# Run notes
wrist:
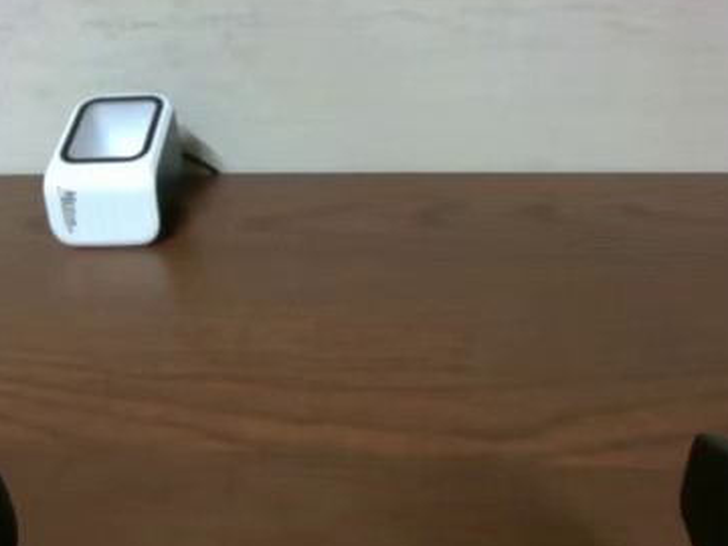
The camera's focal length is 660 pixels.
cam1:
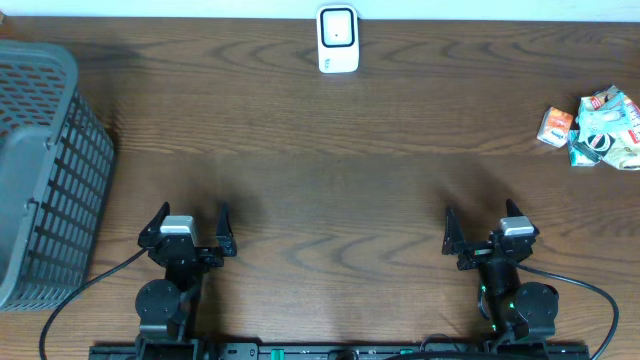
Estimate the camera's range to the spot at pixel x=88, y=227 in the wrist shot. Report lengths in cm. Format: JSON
{"result_cm": 49.5}

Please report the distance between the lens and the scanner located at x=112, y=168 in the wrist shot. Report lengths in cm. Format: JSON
{"result_cm": 48.1}

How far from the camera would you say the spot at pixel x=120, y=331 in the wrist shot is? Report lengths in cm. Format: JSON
{"result_cm": 41.3}

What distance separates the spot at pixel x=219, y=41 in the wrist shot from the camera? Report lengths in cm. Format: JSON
{"result_cm": 56.7}

